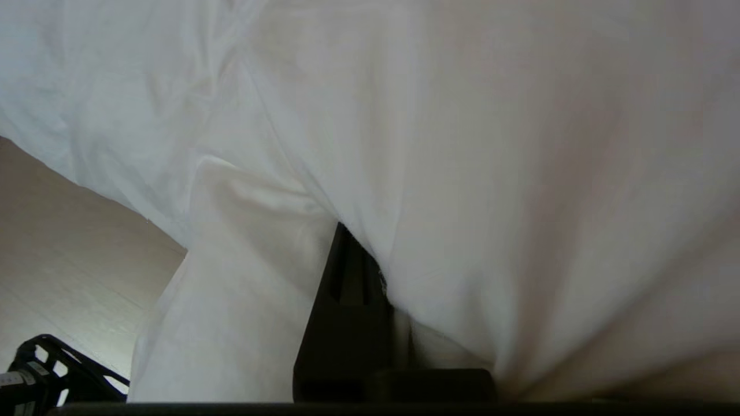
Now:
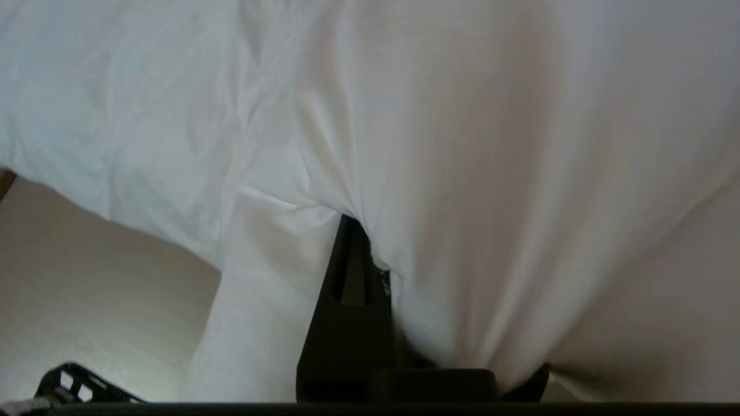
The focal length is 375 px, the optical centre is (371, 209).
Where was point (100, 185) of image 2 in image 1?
[64, 145]
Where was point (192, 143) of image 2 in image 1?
[155, 102]
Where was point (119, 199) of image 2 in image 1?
[84, 161]
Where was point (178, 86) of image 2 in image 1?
[139, 33]
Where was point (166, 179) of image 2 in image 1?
[129, 143]
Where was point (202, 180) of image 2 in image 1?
[168, 146]
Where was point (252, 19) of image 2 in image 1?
out of view
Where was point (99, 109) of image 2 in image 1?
[55, 56]
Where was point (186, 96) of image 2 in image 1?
[148, 46]
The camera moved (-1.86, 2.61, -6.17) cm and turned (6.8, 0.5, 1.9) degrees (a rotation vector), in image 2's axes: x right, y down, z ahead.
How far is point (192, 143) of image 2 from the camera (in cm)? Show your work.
Same point in image 1: (155, 102)
Lens distortion: small
Corrected for the turn = (155, 102) rotated by (-6.8, -0.5, -1.9) degrees = (153, 155)
Parallax in x = 153 - 192 = -39 px
Pixels from centre = 153 - 371 = -218 px
Depth = (focal length · move right - pixels from centre · move ahead) / parallax = (375 · (-1.86) - (-218) · (-6.17)) / (-39) = (-697.5 - 1345.06) / (-39) = -2042.56 / (-39) = 52.4 cm
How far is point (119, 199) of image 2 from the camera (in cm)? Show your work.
Same point in image 1: (84, 161)
Lens distortion: small
Corrected for the turn = (84, 161) rotated by (-6.8, -0.5, -1.9) degrees = (80, 215)
Parallax in x = 80 - 119 = -39 px
Pixels from centre = 80 - 371 = -291 px
Depth = (focal length · move right - pixels from centre · move ahead) / parallax = (375 · (-1.86) - (-291) · (-6.17)) / (-39) = (-697.5 - 1795.47) / (-39) = -2492.97 / (-39) = 63.9 cm
